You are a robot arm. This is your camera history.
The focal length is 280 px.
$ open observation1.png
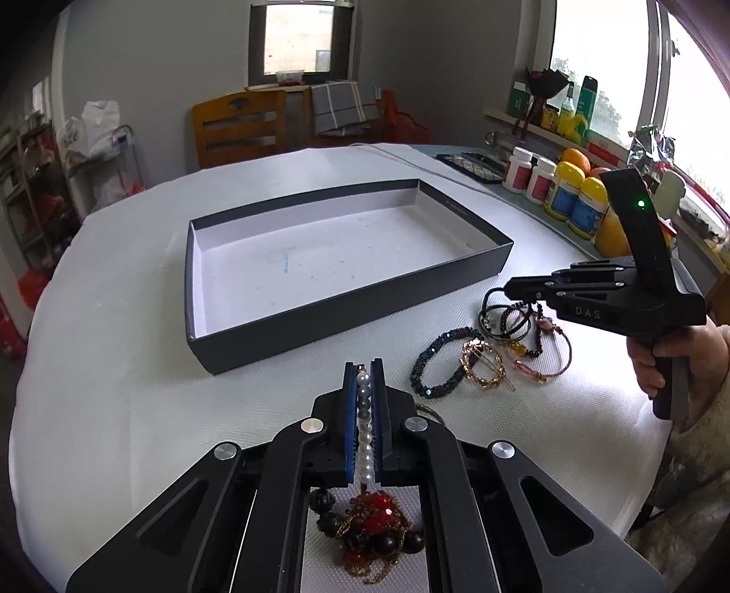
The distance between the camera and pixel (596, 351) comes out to 8.3 inches.
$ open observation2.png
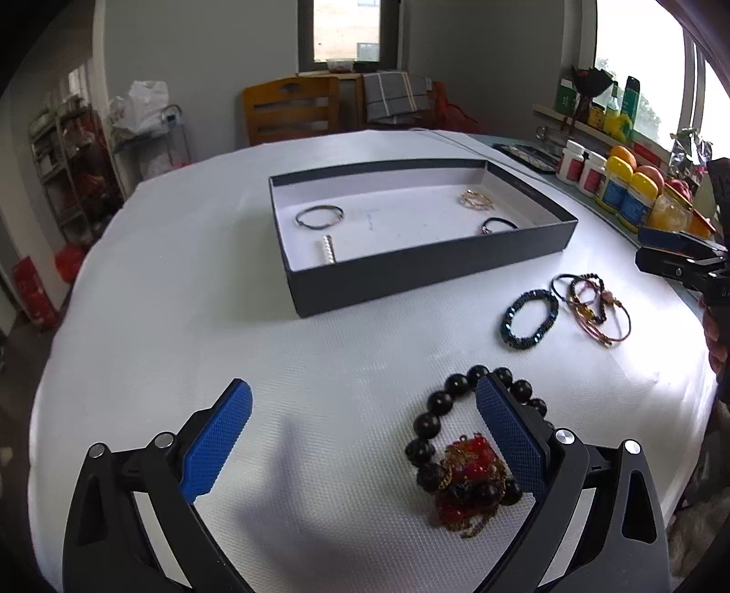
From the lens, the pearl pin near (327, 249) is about 9.2 inches away.
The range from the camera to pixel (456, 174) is 13.4 inches.
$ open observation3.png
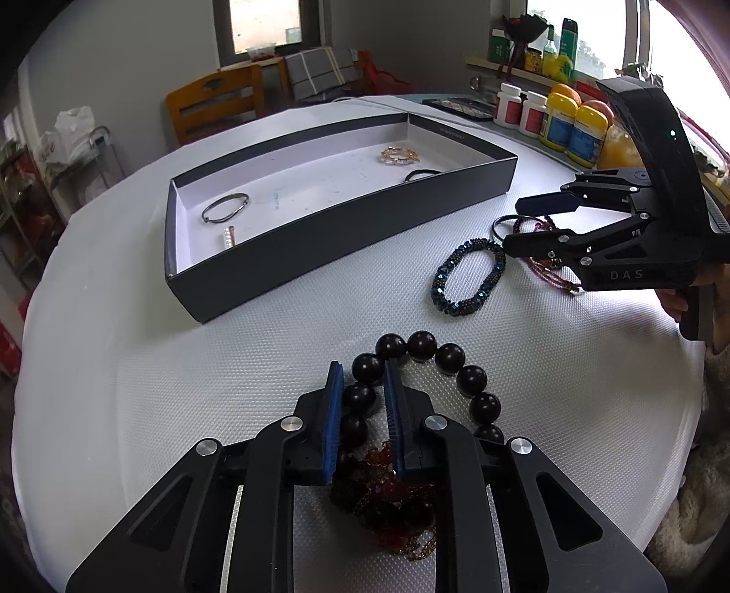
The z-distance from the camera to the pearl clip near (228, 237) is 7.7 inches.
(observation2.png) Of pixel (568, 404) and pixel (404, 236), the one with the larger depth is pixel (404, 236).
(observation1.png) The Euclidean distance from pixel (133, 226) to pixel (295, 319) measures 14.8 inches.
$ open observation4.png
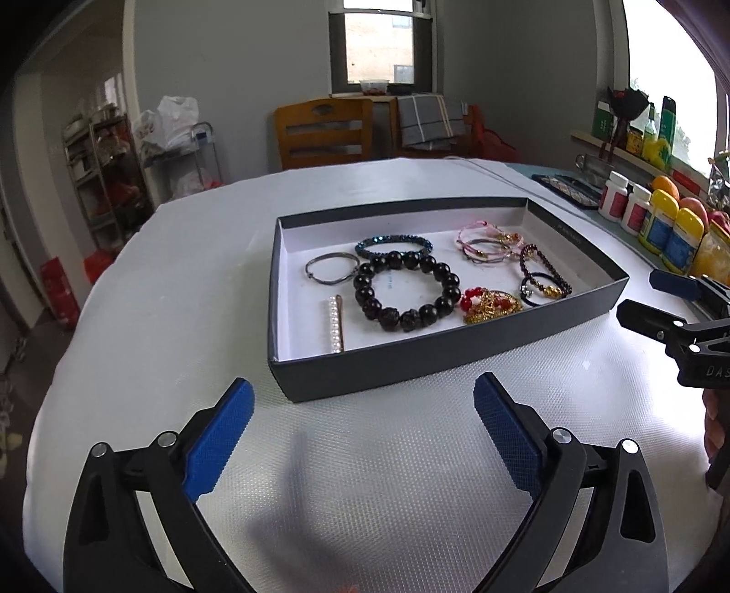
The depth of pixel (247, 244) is 11.7 inches.
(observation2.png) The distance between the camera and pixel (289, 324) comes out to 7.3 inches.
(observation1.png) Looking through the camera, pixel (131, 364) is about 6.6 inches away.
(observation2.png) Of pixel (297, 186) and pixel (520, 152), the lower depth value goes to pixel (297, 186).
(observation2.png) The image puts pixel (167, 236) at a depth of 10.6 inches.
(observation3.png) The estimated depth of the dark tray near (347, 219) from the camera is 6.4 inches.
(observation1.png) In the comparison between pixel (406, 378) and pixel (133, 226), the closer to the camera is pixel (406, 378).
